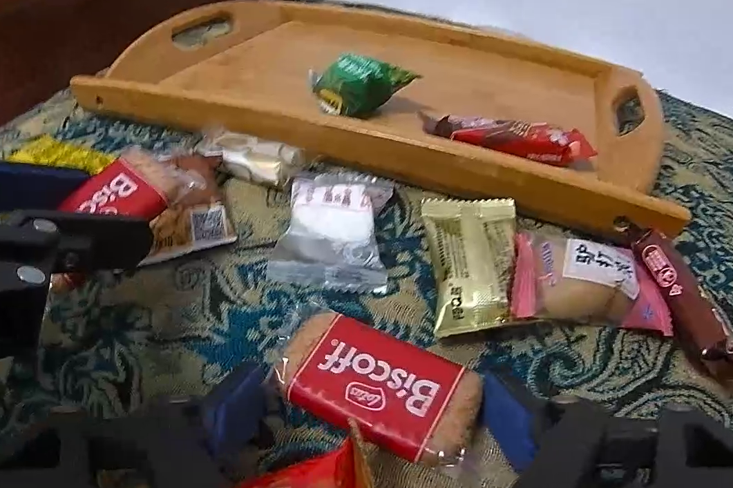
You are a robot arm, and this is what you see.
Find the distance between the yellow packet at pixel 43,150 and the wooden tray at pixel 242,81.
approx. 144mm
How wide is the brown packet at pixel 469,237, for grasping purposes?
approx. 31mm
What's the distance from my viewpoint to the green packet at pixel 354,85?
approx. 273mm
